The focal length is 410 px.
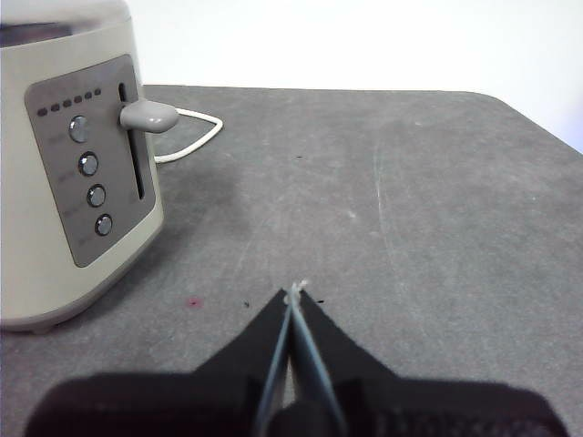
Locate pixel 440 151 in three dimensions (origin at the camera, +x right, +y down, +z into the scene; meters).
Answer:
(0.181, -0.084, 0.524)

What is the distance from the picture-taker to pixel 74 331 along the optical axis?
0.26m

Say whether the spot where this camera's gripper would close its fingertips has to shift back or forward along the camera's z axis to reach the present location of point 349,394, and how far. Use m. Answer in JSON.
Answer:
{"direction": "back", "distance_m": 0.069}

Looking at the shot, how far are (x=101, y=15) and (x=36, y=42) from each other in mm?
53

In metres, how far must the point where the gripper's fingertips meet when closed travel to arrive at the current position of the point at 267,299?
0.17

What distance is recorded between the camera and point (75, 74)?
21.1 centimetres

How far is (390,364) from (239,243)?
15.8cm

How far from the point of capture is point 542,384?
246 mm

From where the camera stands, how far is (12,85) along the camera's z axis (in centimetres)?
18.1

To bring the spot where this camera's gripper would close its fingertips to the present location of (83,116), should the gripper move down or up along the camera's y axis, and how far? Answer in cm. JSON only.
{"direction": "up", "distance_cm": 8.0}

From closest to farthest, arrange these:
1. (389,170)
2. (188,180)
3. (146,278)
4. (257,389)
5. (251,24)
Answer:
(257,389) → (146,278) → (188,180) → (389,170) → (251,24)

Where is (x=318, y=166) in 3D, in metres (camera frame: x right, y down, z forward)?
(0.023, -0.060, 0.477)

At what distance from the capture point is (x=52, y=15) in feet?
0.66

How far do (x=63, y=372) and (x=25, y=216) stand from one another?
9.5 cm

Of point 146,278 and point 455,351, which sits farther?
point 146,278

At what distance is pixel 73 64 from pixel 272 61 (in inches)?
21.32

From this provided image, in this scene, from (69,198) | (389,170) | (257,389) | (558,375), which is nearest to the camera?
(257,389)

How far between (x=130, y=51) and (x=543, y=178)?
0.44 meters

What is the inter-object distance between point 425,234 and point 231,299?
0.18 meters

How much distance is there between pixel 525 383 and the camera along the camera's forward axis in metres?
0.25

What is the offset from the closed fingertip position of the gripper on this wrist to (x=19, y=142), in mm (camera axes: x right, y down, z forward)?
(-130, -61, 58)

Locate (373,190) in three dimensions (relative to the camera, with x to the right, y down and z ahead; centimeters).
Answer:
(7.9, -2.8, 43.2)

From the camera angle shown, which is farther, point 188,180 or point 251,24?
point 251,24

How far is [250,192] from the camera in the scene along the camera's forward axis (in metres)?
0.42

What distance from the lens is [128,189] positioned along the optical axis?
10.69 inches

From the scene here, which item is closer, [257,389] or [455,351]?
[257,389]

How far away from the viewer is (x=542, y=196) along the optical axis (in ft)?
1.43
